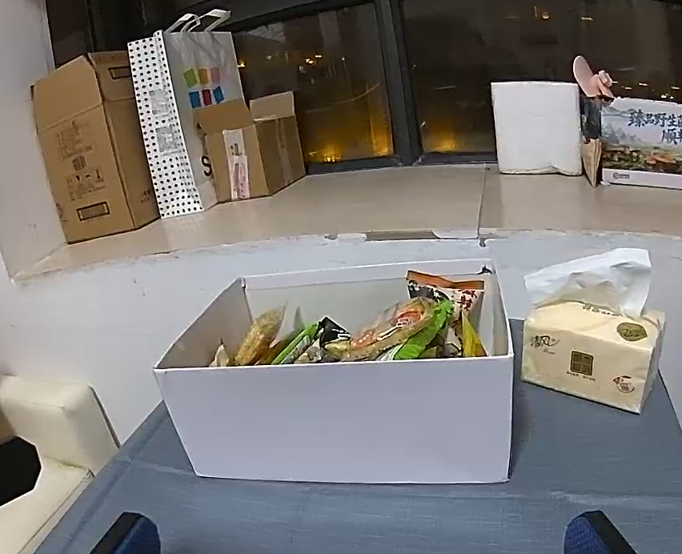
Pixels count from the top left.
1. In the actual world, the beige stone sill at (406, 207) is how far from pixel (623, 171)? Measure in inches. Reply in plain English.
approx 16.0 inches
